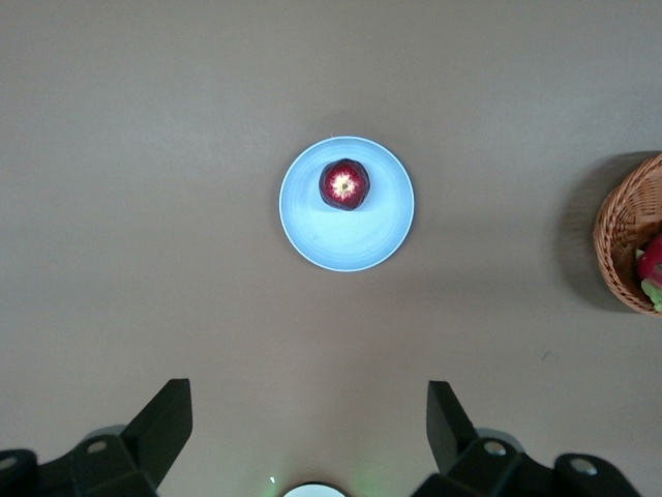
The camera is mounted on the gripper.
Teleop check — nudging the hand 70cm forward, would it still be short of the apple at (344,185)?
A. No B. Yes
A.
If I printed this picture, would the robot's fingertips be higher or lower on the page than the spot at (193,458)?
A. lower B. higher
B.
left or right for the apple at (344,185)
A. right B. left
A.
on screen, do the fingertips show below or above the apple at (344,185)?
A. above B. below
B.
